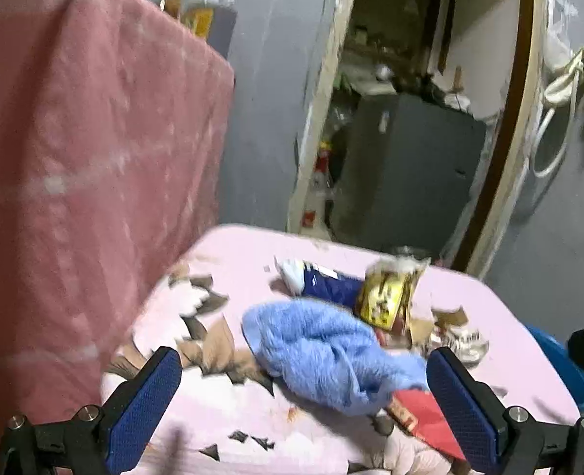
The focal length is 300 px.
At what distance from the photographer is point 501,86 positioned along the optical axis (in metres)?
1.039

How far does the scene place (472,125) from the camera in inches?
43.91

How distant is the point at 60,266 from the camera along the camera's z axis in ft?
0.429

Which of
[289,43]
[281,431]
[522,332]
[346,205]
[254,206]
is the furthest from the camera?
[346,205]

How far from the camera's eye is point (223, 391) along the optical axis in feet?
0.547

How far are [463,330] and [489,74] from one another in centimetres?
156.0

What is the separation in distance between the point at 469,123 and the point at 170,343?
4.632 feet

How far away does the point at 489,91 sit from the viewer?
1.130 m

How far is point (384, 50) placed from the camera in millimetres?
1746

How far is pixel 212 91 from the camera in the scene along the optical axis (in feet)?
1.450

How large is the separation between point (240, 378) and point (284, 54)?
74.5cm

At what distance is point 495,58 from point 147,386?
1.767m

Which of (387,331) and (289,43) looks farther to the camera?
(289,43)

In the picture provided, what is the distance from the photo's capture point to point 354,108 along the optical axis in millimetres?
1820

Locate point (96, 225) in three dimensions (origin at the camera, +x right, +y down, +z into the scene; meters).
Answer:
(-0.124, -0.010, 0.160)

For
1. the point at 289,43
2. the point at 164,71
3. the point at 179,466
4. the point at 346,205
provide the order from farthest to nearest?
the point at 346,205 > the point at 289,43 > the point at 164,71 > the point at 179,466

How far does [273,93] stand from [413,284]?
634 millimetres

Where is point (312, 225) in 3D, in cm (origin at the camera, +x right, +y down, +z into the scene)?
(12.2, -7.1, 181.3)

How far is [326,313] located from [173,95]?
0.271 metres

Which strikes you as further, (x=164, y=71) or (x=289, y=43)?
(x=289, y=43)

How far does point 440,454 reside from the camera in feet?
0.447

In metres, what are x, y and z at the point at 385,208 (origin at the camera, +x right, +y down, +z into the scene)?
(0.401, -0.128, 1.246)

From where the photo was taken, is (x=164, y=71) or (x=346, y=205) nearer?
(x=164, y=71)
